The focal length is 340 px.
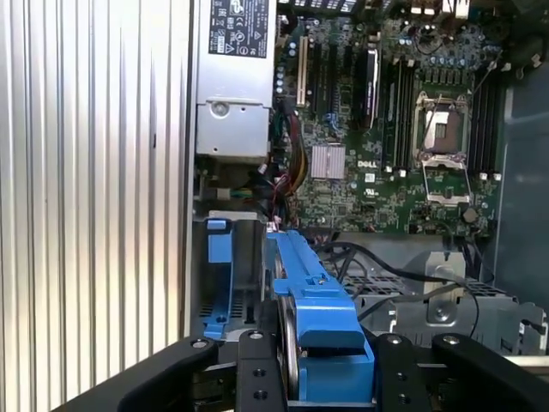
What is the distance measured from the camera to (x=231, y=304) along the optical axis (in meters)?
0.367

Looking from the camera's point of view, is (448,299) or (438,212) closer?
(448,299)

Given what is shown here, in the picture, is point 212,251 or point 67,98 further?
point 67,98

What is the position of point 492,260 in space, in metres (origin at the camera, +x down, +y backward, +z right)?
(0.072, -0.491, 0.319)

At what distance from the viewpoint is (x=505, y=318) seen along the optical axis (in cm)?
39.6

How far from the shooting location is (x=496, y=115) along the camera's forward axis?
475mm

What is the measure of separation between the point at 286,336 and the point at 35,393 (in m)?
0.532

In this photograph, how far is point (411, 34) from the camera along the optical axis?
1.492ft

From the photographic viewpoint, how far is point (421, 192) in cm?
47.6

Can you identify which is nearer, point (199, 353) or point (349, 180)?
point (199, 353)

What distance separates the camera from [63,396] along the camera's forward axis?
47.2 centimetres

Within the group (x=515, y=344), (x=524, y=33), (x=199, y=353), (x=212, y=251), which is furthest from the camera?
(x=524, y=33)

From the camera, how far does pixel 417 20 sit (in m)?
0.453

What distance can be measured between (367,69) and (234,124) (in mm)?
184

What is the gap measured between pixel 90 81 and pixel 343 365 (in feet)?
1.640

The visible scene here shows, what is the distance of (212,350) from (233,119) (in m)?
0.238

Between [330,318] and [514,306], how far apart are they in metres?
0.396

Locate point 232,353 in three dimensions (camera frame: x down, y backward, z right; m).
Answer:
(0.047, -0.112, -0.014)

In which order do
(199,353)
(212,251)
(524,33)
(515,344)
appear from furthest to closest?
(524,33) > (515,344) > (212,251) > (199,353)

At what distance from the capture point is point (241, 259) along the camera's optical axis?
17.51 inches

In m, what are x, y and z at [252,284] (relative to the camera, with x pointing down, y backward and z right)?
(0.098, -0.450, -0.028)

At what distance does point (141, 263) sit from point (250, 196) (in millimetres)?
197

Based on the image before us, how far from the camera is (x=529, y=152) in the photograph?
17.12 inches
